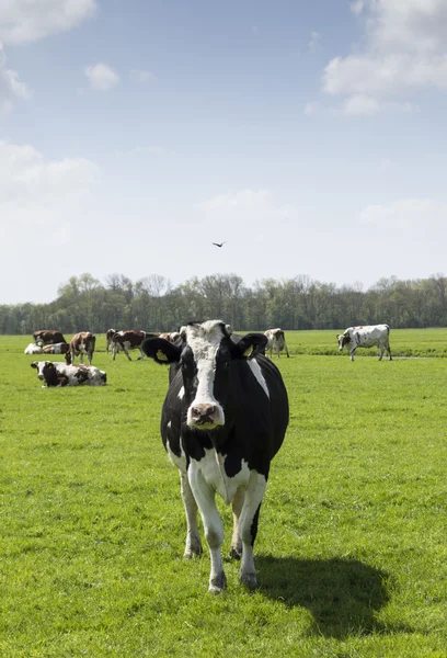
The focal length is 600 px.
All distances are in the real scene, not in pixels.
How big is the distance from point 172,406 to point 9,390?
734 inches

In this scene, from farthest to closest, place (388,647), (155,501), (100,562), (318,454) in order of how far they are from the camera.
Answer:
(318,454) > (155,501) > (100,562) > (388,647)

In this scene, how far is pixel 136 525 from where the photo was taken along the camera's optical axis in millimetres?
7895

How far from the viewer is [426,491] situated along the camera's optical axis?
29.8 ft

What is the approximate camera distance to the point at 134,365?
3516 cm

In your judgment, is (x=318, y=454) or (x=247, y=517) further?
(x=318, y=454)

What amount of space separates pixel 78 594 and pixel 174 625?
3.90 feet

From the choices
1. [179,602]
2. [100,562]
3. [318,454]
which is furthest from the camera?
[318,454]

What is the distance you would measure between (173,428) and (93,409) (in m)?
12.0

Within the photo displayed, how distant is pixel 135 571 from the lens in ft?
21.2

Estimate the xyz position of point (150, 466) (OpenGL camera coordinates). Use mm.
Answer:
(-1355, -2557, -11227)

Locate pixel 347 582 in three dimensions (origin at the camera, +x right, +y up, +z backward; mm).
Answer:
(1238, -2526, -6012)

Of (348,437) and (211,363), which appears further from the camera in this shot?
(348,437)

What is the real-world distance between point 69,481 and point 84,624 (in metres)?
4.93

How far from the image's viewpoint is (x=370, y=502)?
8.69m

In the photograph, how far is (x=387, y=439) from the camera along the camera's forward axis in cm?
1307

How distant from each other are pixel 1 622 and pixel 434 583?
408cm

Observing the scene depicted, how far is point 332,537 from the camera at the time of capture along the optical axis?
731 centimetres

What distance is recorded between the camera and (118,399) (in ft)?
66.9

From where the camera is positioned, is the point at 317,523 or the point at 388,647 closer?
the point at 388,647

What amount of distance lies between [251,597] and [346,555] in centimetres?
152

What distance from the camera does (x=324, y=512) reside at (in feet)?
27.2

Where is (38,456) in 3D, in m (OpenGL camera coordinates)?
(-3.71, -2.57, -12.14)
